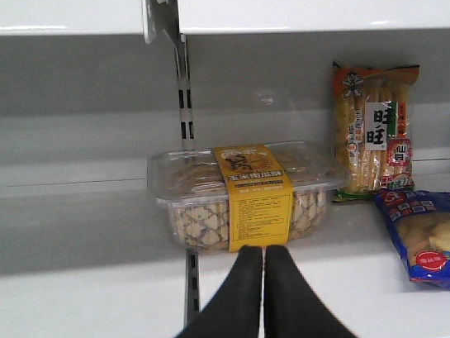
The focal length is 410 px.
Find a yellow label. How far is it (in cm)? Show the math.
Pixel: (259, 186)
Endpoints: (229, 199), (293, 188)
Size in pixels = √((293 - 229)² + (199 - 188)²) = 65 px
Real size ≈ 7.5 cm
Depth = focal length · real size / size in pixels = 410 · 7.5 / 65 = 47.3 cm
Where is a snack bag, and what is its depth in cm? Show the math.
Pixel: (371, 133)
Endpoints: (373, 192), (375, 68)
Size in pixels = √((375 - 373)² + (192 - 68)²) = 124 px
Real size ≈ 18.5 cm
Depth = focal length · real size / size in pixels = 410 · 18.5 / 124 = 61.2 cm
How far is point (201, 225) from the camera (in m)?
0.472
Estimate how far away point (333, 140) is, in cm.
67.9
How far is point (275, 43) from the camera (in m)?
0.599
